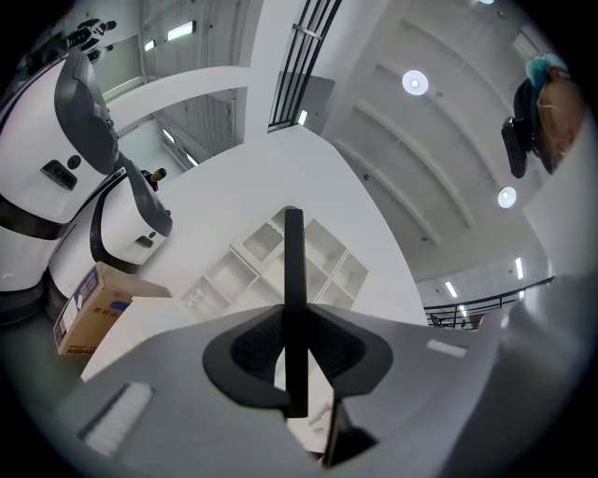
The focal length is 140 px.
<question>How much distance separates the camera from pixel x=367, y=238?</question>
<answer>~1.59 metres</answer>
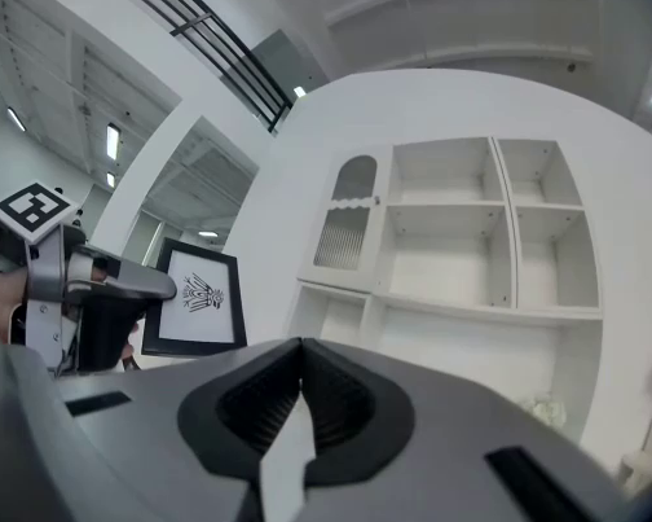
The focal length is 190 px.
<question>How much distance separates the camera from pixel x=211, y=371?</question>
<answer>~0.07 metres</answer>
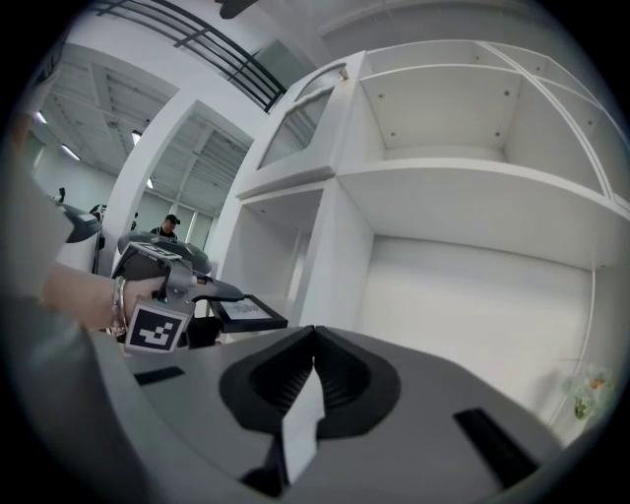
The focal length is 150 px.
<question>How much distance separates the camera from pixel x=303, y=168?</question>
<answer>~0.20 metres</answer>
